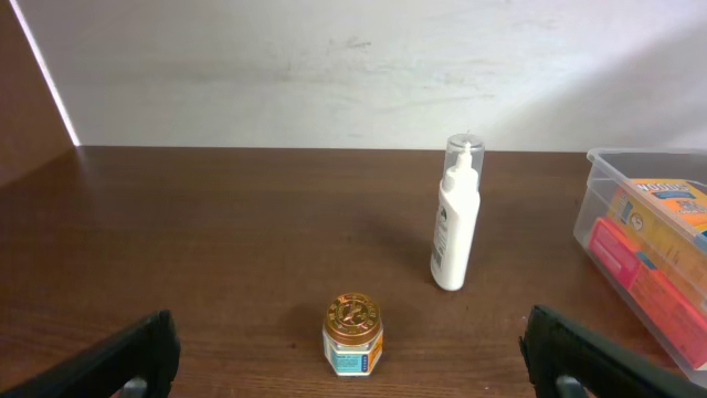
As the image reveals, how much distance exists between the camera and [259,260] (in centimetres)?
38.2

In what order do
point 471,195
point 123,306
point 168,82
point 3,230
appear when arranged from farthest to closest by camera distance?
point 168,82, point 3,230, point 123,306, point 471,195

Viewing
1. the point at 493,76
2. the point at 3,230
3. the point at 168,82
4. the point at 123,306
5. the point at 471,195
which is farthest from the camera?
the point at 168,82

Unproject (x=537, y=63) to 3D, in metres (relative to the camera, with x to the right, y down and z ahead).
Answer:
(0.278, -0.210, 0.547)

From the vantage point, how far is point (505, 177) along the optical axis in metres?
0.54

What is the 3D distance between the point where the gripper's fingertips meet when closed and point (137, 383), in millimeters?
52

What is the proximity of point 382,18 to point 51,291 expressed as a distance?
52.5 cm

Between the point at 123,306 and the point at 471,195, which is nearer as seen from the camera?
the point at 471,195

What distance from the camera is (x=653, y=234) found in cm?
30.4

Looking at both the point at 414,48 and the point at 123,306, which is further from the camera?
the point at 414,48

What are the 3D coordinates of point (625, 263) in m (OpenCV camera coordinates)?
(0.254, 0.060, 0.336)

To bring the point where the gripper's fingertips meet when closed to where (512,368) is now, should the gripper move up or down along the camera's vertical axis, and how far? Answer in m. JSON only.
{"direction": "down", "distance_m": 0.095}

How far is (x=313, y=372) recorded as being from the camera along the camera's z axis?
0.890ft

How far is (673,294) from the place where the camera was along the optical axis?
28.4cm

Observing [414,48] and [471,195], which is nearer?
[471,195]

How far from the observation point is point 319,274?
0.36 m

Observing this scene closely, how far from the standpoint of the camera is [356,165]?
0.58 m

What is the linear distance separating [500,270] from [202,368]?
0.29 metres

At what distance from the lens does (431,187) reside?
1.692 ft

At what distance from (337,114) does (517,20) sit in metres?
0.31

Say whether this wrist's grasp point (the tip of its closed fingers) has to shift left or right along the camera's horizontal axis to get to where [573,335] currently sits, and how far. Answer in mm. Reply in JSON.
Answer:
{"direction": "right", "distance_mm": 47}

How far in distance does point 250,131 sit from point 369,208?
297 millimetres

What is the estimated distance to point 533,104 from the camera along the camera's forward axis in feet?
1.90

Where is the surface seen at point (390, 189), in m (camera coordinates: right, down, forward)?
(0.048, -0.015, 0.513)

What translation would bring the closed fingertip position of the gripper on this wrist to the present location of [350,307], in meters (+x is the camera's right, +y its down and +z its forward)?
(-0.003, 0.045, 0.165)

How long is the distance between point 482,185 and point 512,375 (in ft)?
1.00

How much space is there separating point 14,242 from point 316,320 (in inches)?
15.04
